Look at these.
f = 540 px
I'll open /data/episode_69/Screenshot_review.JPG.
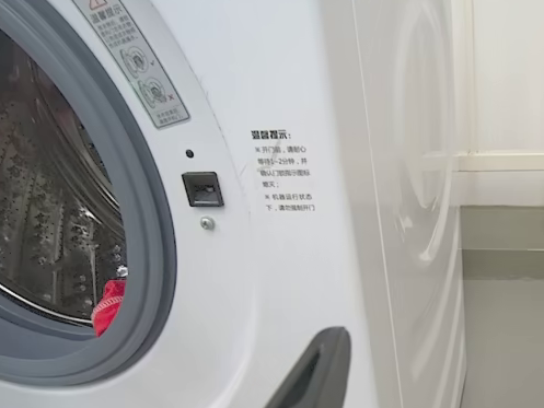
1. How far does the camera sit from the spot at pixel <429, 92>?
20.6 in
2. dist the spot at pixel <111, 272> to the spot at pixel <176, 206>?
18.0 in
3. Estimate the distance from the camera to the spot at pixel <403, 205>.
16.6 in
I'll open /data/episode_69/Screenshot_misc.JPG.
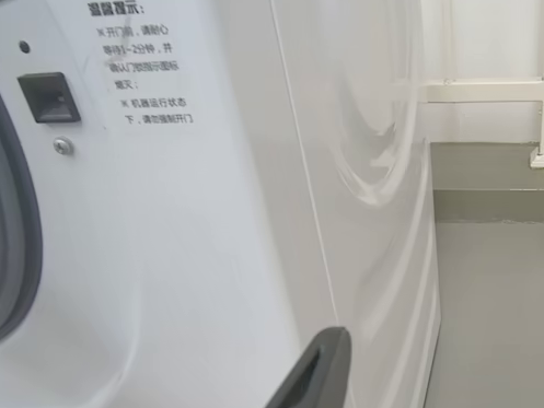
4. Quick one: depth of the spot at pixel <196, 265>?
11.2 in
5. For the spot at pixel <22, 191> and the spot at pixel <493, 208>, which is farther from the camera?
the spot at pixel <493, 208>
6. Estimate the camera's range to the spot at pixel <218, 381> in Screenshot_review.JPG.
16.7 in
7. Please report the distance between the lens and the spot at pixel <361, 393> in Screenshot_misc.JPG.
15.1 in
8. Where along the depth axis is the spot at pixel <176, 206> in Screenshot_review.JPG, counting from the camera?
15.2 in
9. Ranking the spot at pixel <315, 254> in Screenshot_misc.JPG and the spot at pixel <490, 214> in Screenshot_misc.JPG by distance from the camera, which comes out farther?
the spot at pixel <490, 214> in Screenshot_misc.JPG
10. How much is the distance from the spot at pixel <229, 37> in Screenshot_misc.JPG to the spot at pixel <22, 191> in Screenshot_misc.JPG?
6.3 in
